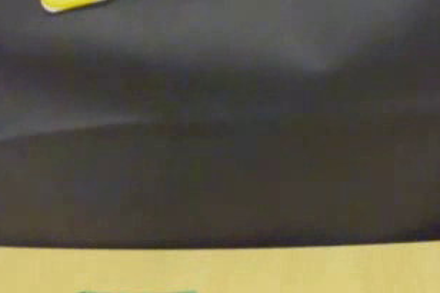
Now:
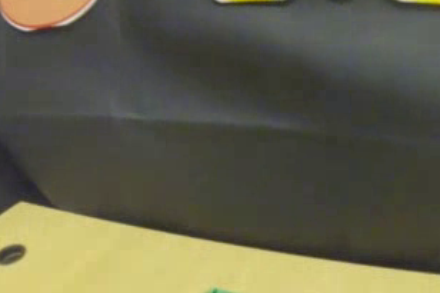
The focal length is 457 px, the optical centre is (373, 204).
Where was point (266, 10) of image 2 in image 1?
[95, 12]
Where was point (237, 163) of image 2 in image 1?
[88, 166]
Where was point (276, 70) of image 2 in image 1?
[106, 67]
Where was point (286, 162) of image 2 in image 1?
[130, 156]
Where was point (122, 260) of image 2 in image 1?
[4, 280]
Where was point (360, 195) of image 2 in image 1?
[205, 178]
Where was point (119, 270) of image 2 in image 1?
[1, 291]
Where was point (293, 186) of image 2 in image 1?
[142, 180]
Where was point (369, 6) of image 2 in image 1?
out of view
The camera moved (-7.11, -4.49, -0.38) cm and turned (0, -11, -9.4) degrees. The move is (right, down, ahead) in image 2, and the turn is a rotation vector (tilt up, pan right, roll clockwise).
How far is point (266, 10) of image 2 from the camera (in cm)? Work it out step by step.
In image 1: (95, 12)
Lens distortion: too large to triangulate
Estimated depth ≈ 43.8 cm
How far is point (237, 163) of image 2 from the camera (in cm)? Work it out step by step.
In image 1: (88, 166)
Lens distortion: too large to triangulate
Estimated depth ≈ 53.6 cm
